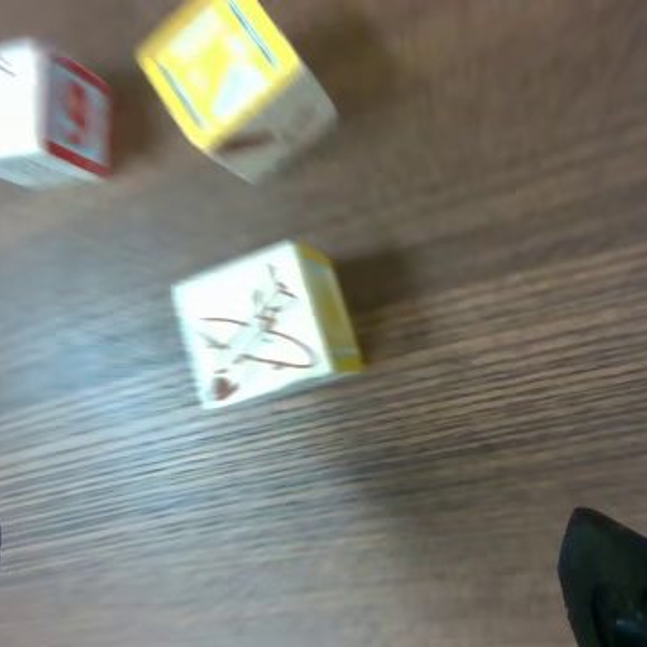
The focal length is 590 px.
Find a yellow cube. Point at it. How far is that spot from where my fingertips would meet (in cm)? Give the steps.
Where the fingertips would meet: at (278, 536), depth ≈ 9.5 cm
Yellow cube: at (247, 101), depth ≈ 12.9 cm
Forward = object depth − fingertip depth = 12.9 − 9.5 = 3.4 cm
Right of the fingertips ≈ -0.7 cm
Down from the fingertips ≈ -8.4 cm
Total distance = √(forward² + right² + down²) = √(3.4² + (-0.7)² + (-8.4)²) = 9.1 cm
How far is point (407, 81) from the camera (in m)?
0.147
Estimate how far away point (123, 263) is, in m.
0.175
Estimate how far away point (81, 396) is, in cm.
17.8
